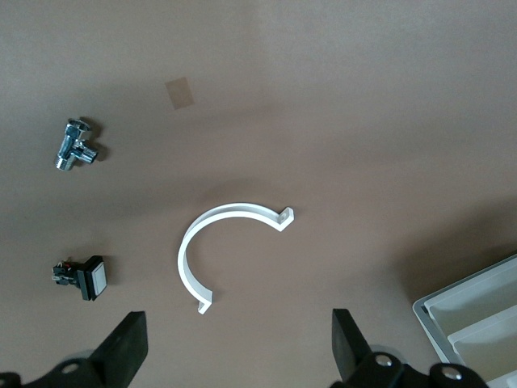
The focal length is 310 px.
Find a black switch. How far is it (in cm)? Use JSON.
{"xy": [85, 278], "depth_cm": 39.5}
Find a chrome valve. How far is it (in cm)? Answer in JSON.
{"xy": [75, 145], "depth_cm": 34.0}
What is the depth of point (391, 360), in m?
0.102
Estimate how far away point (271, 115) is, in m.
0.359
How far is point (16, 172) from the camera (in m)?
0.363
